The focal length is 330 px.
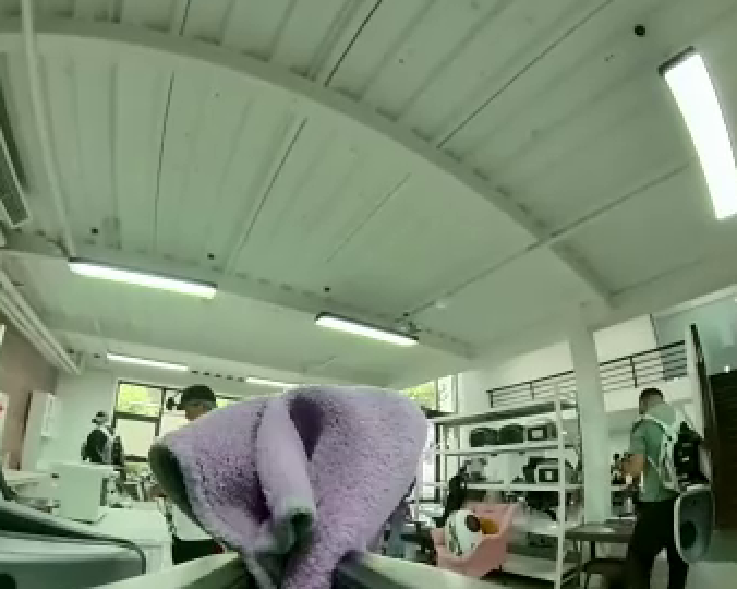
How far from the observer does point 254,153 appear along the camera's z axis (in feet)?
7.16

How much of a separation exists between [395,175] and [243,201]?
1162mm

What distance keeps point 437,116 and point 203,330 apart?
359.9 cm

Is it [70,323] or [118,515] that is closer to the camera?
[118,515]

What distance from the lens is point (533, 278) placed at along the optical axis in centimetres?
335.0

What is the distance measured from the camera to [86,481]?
1018 mm

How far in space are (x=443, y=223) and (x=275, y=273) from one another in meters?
1.67

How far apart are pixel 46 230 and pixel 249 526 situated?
148.55 inches

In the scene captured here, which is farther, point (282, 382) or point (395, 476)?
point (282, 382)

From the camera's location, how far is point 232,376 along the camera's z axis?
470.1 centimetres

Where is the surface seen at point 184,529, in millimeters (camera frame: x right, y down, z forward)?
(-913, 1162, 1201)

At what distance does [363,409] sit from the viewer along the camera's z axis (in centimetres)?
10.7

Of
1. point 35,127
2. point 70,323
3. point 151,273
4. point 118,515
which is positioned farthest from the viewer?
point 70,323

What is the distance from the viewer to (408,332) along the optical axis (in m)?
3.85

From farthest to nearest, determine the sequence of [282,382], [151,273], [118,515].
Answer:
1. [282,382]
2. [151,273]
3. [118,515]

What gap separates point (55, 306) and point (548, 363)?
660.6 centimetres

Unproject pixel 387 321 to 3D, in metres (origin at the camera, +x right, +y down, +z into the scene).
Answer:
(0.234, 0.330, 4.151)

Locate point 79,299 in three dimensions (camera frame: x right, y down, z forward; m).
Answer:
(-3.497, -0.155, 3.165)

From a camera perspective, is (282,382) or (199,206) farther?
(282,382)

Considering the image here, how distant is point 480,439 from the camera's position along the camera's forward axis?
3936 mm

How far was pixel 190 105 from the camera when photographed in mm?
1802

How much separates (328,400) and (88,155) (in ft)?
9.32

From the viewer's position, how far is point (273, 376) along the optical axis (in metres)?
4.81
